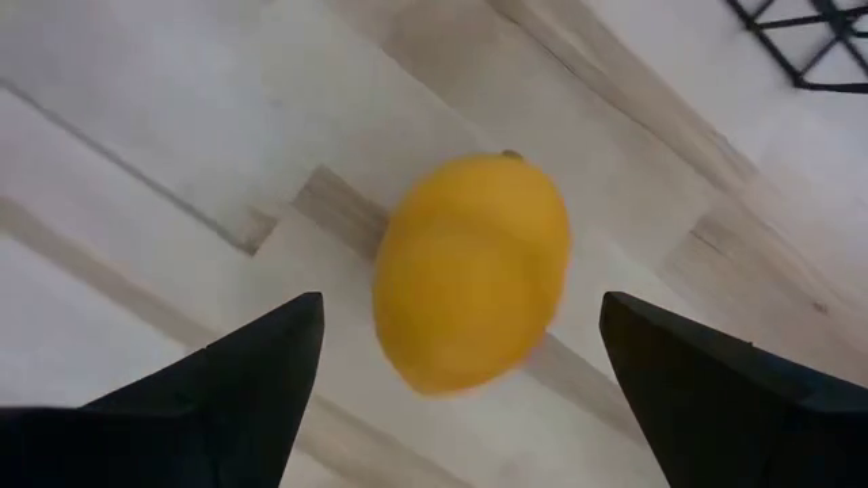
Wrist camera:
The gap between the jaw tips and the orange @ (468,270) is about 12 mm.
